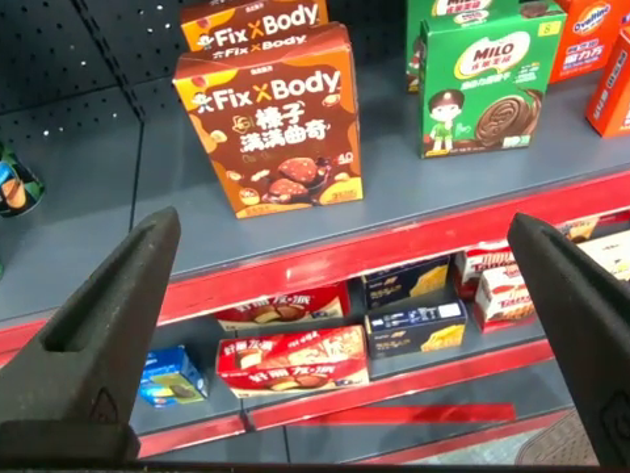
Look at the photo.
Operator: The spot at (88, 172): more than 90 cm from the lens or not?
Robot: No.
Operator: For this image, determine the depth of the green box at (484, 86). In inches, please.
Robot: 15.6 in.
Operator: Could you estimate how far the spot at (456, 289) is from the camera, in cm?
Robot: 83.9 cm.
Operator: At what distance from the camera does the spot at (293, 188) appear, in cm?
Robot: 42.1 cm.
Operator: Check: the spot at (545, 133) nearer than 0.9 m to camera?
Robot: Yes.
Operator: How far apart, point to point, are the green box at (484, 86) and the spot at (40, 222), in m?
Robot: 0.509 m.
